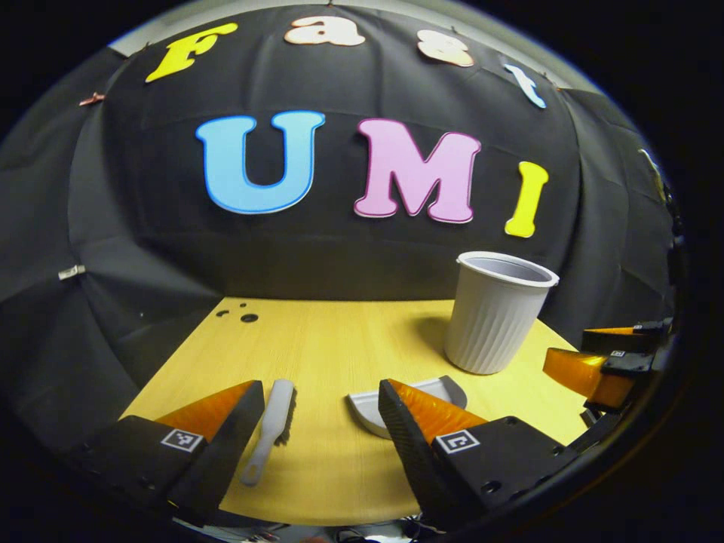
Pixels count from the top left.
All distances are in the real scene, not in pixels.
Q: Distance from the spot at pixel (171, 421) to the spot at pixel (440, 429)? A rough figure will do.
A: approximately 4in
Q: Which has the lower depth value, the spot at pixel (390, 419) or the spot at pixel (440, 429)?
A: the spot at pixel (440, 429)
Q: what is distance of the spot at pixel (140, 407) to the camera
A rough figure will do.
A: approximately 8in
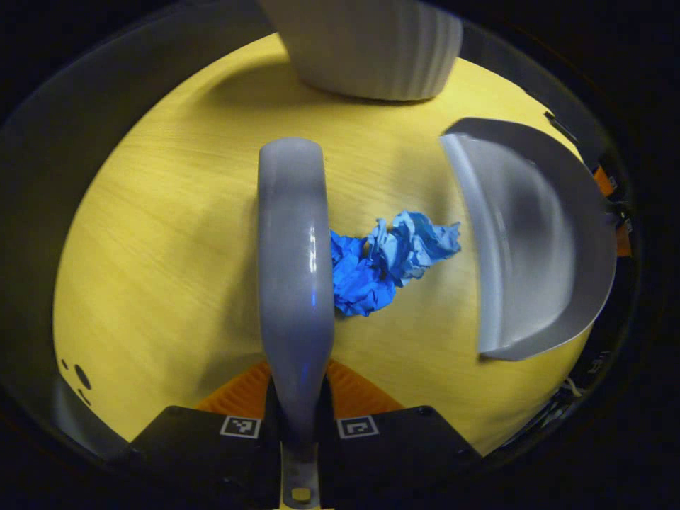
Q: Distance from the spot at pixel (173, 292) to the spot at pixel (212, 330)? A rough figure will do.
A: approximately 2in
Q: Which has the lower depth value, the spot at pixel (183, 197) or the spot at pixel (349, 275)?
A: the spot at pixel (349, 275)
Q: what is distance of the spot at pixel (108, 208) to the camera
A rough figure will do.
A: approximately 6in
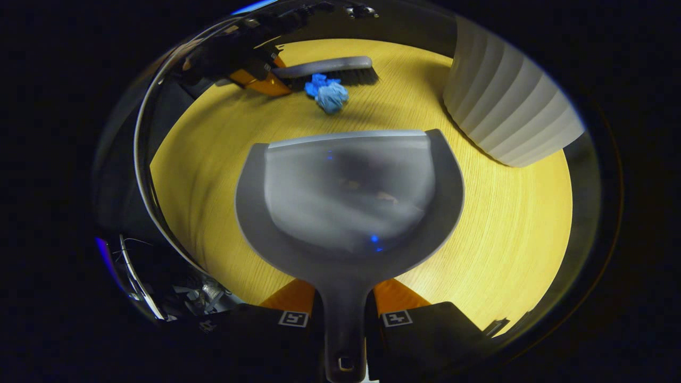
Q: Distance from the dustpan seen at (348, 197) to the blue paper seen at (327, 94)? A rough figure will do.
A: approximately 6in
Q: Which has the lower depth value, the dustpan seen at (348, 197) or the blue paper seen at (327, 94)?
A: the dustpan
Q: what is distance of the spot at pixel (405, 100) to the camera
A rough figure will do.
A: approximately 7in
